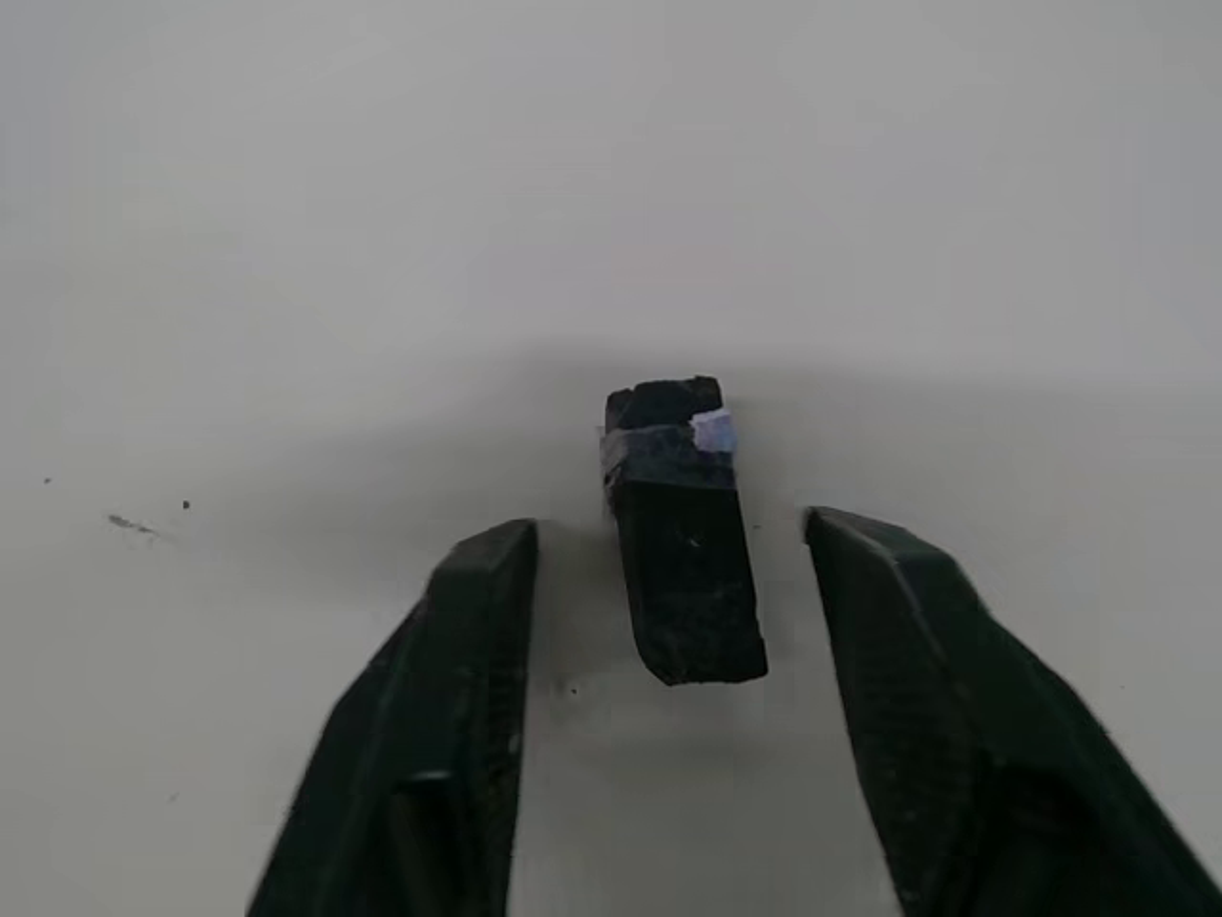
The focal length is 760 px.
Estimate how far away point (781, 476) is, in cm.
11.0
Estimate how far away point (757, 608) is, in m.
0.103
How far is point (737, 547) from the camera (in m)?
0.095
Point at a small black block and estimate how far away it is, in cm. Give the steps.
Location: (680, 553)
Opposite edges: (653, 380), (703, 682)
Apparent size = √((703 − 653)² + (682 − 380)²) = 306 px
True size ≈ 3.9 cm
Distance from the camera = focal length × true size / apparent size = 760 × 3.9 / 306 = 9.7 cm
